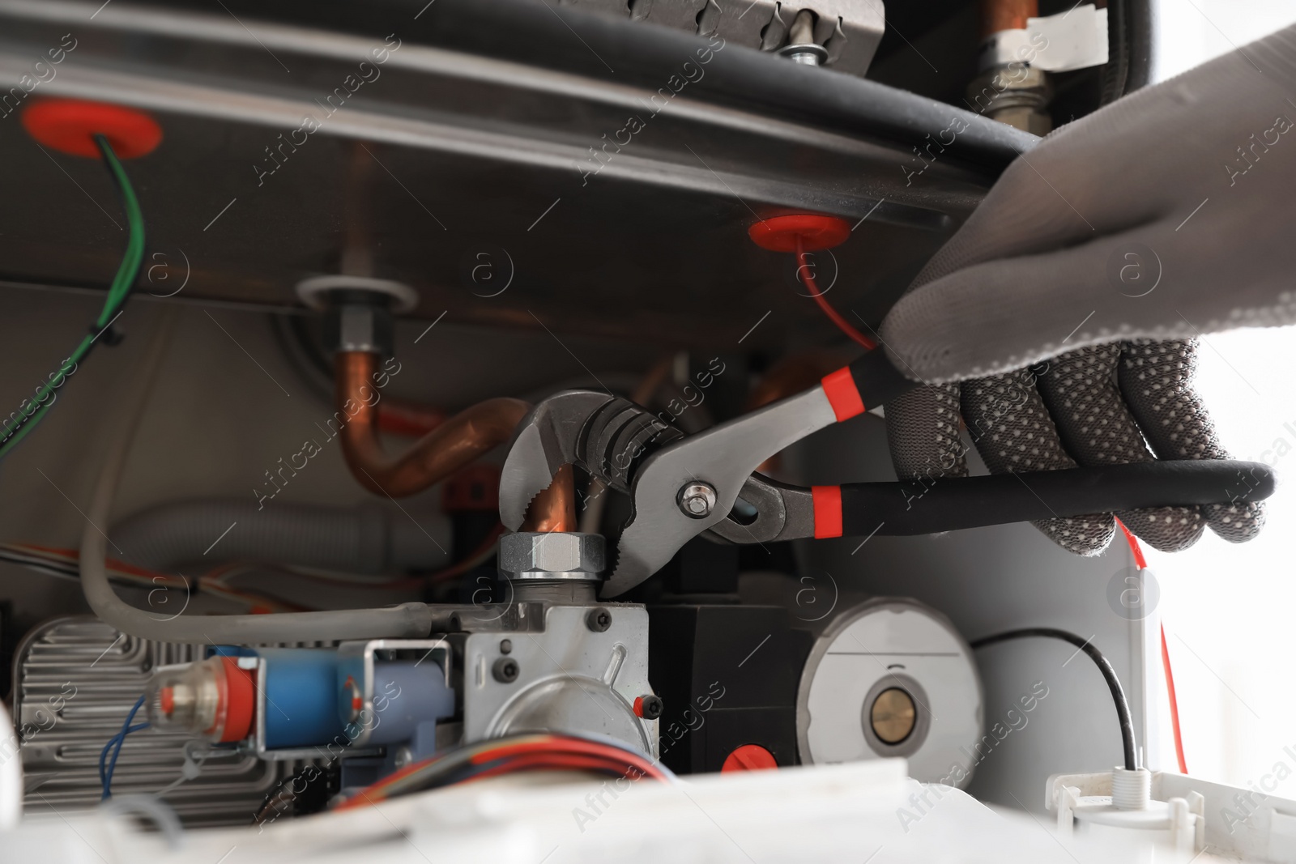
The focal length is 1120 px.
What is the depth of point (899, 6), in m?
0.491
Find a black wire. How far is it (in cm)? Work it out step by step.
Location: (1101, 667)
Edge pixels: (1027, 627), (1137, 757)
Span in the image = √((1137 - 1027)² + (757 - 627)²) = 170 px
True span ≈ 6.6 cm
Depth = focal length × true span / span in the image = 1120 × 6.6 / 170 = 43.5 cm
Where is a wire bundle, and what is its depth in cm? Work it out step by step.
Location: (511, 762)
Edge pixels: (334, 809), (667, 770)
Span in the image = √((667 - 334)² + (809 - 770)²) = 335 px
True span ≈ 8.4 cm
Depth = focal length × true span / span in the image = 1120 × 8.4 / 335 = 28.1 cm
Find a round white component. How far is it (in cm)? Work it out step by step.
Location: (872, 699)
Edge pixels: (807, 662), (980, 725)
Span in the image = √((980 - 807)² + (725 - 662)²) = 184 px
True span ≈ 7.5 cm
Depth = focal length × true span / span in the image = 1120 × 7.5 / 184 = 45.7 cm
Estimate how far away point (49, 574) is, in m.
0.479
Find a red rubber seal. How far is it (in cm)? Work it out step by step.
Location: (90, 123)
Edge pixels: (23, 119), (161, 136)
Span in the image = √((161 - 23)² + (136 - 119)²) = 139 px
True span ≈ 4.1 cm
Depth = focal length × true span / span in the image = 1120 × 4.1 / 139 = 33.0 cm
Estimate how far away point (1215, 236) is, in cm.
32.6
